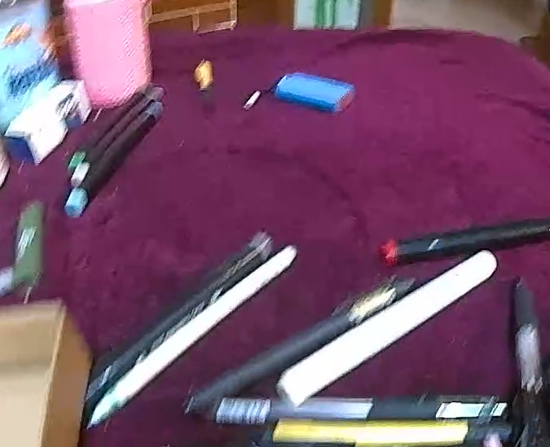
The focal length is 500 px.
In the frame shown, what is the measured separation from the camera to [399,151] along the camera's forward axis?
405 mm

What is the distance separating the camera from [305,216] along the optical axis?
1.110ft

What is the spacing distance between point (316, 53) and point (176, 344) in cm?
44.3

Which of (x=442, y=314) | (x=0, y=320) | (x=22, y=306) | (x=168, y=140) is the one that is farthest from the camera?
(x=168, y=140)

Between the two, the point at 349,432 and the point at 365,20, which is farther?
the point at 365,20

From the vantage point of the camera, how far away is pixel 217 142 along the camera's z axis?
1.407 ft

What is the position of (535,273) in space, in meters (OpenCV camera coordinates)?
(0.163, 0.028, 0.284)

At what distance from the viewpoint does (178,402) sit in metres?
0.23

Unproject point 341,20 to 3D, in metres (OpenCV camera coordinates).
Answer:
(0.163, -0.599, 1.380)

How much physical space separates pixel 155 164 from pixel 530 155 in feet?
1.05

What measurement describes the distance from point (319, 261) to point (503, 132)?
25.3 cm

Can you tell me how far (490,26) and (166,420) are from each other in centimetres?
384.4

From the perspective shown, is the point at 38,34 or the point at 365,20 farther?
the point at 365,20

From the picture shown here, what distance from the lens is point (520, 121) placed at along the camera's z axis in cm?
45.4

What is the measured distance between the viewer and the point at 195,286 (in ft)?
0.89

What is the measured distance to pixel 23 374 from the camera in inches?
9.22

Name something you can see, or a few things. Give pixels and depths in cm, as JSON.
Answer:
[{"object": "purple table", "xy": [438, 137], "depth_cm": 42.3}, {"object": "yellow-and-black pen", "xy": [373, 434], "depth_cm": 19.8}]

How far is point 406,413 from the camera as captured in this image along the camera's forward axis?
206mm
